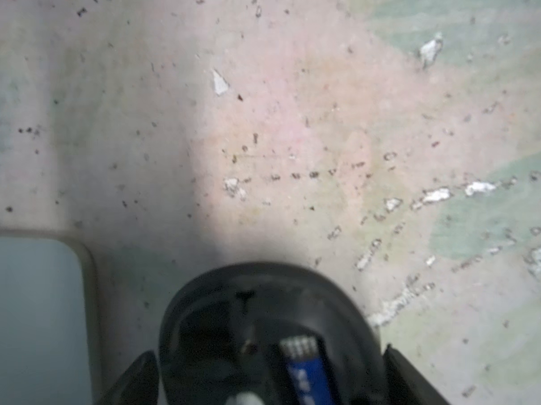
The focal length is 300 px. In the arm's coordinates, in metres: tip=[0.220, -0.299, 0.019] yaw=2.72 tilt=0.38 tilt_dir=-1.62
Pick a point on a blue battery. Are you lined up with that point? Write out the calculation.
Blue battery: pixel (311, 385)
Where the gripper would land: (269, 354)
Offset right in the image ≈ 0.013 m
Offset up in the image ≈ 0.003 m
Image right, in the arm's axes = (cos(yaw), sin(yaw)) = (cos(2.72), sin(2.72)) = (-0.912, 0.409)
Image up, in the arm's axes = (-sin(yaw), cos(yaw)) = (-0.409, -0.912)
Move = offset right × image right + offset up × image up = 0.013 × (-0.912, 0.409) + 0.003 × (-0.409, -0.912) = (-0.013, 0.003) m
New position = tip + move = (0.220, -0.299) + (-0.013, 0.003) = (0.207, -0.296) m
Length of the move = √((-0.013)² + 0.003²) = 0.013 m
Lined up (within 0.02 m)? 0.013 < 0.02, so yes
